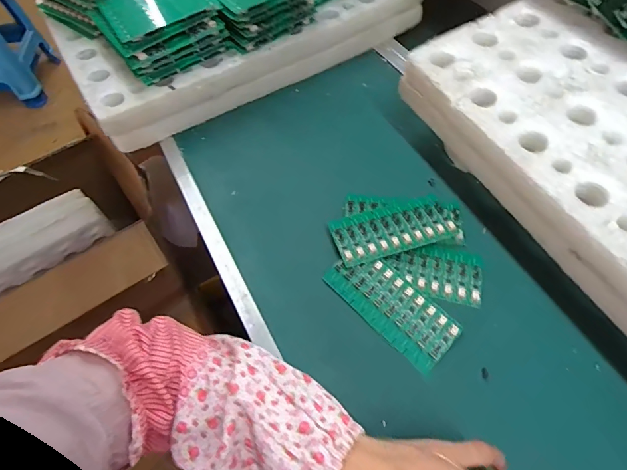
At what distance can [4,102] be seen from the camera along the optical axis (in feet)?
5.756

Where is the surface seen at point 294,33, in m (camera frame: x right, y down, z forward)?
(-0.029, -0.309, 0.596)

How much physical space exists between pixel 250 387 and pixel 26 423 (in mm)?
139

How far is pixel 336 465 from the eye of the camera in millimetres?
289

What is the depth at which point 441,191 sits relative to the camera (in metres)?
0.519

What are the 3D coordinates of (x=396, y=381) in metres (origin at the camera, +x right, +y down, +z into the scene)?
(0.092, 0.161, 0.475)

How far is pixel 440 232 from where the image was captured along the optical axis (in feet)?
1.535

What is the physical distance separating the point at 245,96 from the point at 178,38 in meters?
0.122

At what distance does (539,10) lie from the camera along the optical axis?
1.550 feet

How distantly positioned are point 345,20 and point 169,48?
0.276m

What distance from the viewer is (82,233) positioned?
0.798m

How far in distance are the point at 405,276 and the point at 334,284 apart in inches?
3.11

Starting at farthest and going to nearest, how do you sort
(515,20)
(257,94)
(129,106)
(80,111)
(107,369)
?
(80,111) → (257,94) → (129,106) → (515,20) → (107,369)

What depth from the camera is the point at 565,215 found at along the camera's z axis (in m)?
0.359

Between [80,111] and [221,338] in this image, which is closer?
[221,338]

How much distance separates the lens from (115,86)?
53.3 centimetres

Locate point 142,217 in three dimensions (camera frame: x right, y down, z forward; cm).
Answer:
(-38.5, -4.1, 90.5)

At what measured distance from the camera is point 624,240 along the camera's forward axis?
0.343 meters

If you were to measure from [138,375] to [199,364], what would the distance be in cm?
4.6

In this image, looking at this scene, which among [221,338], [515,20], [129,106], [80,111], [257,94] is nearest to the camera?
[221,338]

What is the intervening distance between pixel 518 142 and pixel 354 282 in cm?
21.5

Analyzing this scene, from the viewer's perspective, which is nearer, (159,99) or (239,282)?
(239,282)

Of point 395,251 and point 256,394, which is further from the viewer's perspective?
point 395,251
